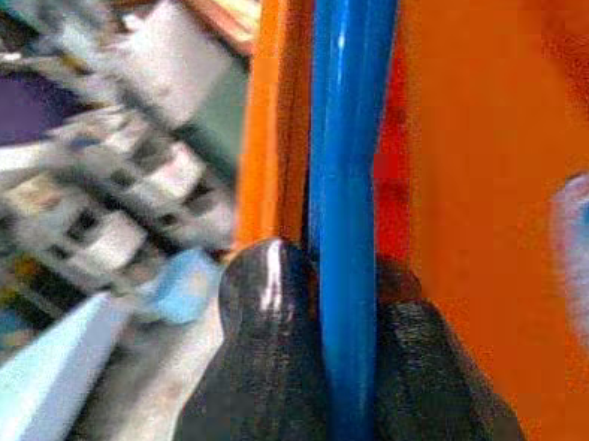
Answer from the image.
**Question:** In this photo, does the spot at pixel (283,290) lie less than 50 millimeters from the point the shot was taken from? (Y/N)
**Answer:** N

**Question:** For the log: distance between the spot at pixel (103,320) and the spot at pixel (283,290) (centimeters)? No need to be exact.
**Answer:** My estimate is 82 centimeters.

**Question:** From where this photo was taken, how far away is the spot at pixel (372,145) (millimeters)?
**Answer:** About 73 millimeters.

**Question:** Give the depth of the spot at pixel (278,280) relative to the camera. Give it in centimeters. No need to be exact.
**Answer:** 7 centimeters.

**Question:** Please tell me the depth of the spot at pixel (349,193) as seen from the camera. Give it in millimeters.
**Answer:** The spot at pixel (349,193) sits about 72 millimeters away.

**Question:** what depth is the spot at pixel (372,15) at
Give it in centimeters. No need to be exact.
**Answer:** Maybe 7 centimeters.

